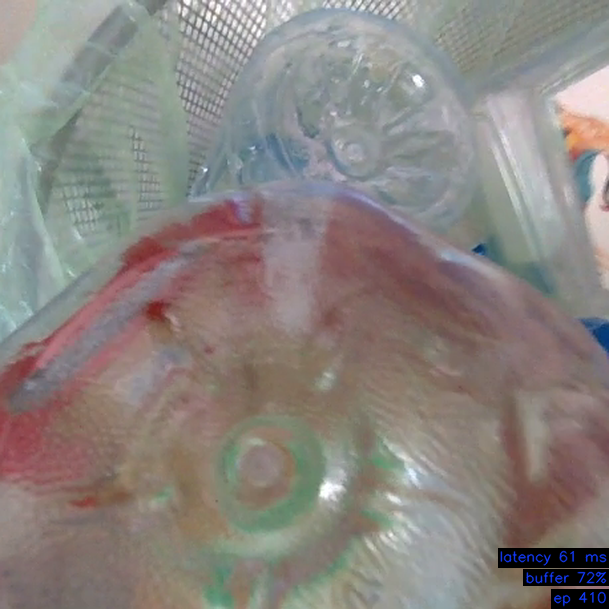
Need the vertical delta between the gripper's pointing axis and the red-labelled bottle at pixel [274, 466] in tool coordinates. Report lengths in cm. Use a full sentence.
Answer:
In the tool frame, the up-or-down offset from the tool line to the red-labelled bottle at pixel [274, 466] is 2.6 cm up.
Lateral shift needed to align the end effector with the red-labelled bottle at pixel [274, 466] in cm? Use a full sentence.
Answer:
Measured sideways from the fingers, the position of the red-labelled bottle at pixel [274, 466] is 0.3 cm to the left.
